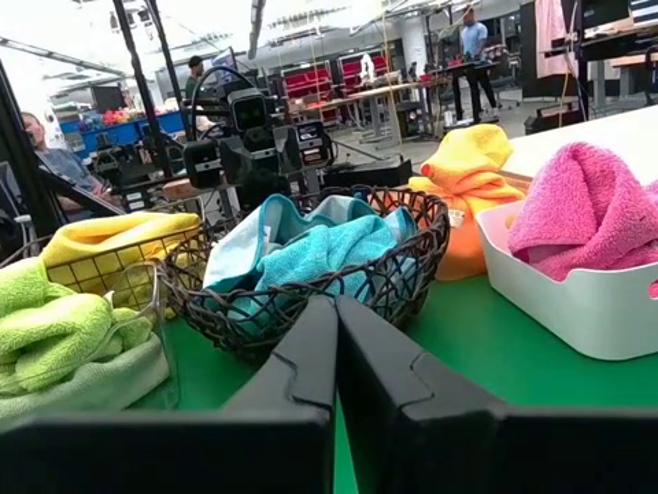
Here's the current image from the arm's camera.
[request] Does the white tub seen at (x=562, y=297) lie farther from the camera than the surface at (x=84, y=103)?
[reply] nope
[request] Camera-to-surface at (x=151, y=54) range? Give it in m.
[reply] about 3.98 meters
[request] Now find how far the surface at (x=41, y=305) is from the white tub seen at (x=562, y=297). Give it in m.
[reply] about 0.46 meters
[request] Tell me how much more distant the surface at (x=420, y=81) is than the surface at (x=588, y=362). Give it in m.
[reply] about 5.08 meters
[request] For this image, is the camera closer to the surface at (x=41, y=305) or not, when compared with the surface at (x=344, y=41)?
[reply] yep
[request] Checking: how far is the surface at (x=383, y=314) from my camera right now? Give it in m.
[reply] about 0.40 meters
